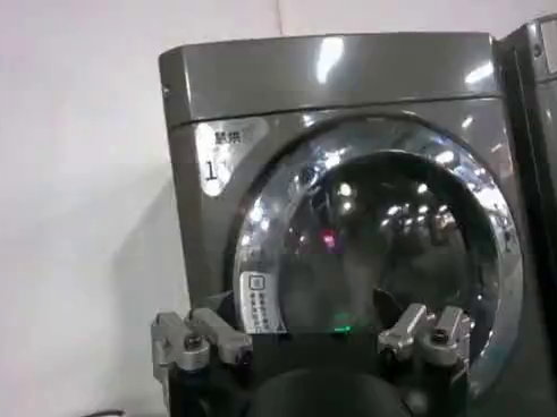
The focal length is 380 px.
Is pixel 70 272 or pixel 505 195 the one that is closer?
pixel 505 195

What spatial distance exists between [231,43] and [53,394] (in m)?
1.19

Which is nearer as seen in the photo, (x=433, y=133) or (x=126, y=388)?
(x=433, y=133)

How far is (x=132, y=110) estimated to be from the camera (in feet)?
4.26

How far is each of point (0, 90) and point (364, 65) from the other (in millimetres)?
1199

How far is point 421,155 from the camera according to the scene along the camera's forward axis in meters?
0.64

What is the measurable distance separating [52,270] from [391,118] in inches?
44.31

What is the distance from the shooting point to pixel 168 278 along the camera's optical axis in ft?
4.16

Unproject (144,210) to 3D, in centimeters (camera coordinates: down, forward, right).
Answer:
(0.6, 127.4, -45.1)

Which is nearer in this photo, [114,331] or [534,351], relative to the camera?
[534,351]

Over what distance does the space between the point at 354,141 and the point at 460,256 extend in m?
0.29

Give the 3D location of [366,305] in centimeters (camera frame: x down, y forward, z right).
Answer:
(16.8, 64.5, 15.4)

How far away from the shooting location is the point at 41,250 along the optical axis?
1.20m

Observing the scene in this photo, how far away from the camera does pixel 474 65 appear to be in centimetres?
71.2

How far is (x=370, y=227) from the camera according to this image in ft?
2.19

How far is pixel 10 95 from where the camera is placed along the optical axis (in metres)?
1.23

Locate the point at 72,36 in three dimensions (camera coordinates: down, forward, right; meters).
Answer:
(-0.585, 1.282, -0.702)

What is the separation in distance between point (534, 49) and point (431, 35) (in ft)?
0.86

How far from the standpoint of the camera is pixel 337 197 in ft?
2.15

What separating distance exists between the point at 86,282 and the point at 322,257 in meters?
0.91

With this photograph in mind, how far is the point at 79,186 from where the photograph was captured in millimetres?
1238
